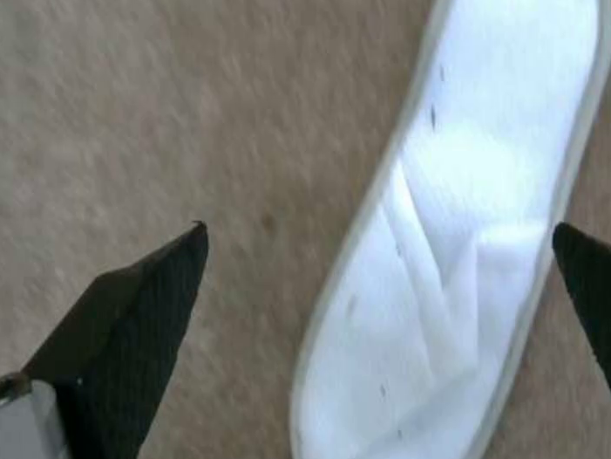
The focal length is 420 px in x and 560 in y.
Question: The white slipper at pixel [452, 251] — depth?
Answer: roughly 22.7 centimeters

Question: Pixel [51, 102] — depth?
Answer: roughly 34.8 centimeters

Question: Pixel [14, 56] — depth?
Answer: roughly 35.7 centimeters

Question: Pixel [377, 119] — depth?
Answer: roughly 25.1 centimeters

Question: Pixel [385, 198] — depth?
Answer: roughly 24.3 centimeters

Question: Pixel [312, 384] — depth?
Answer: roughly 26.8 centimeters

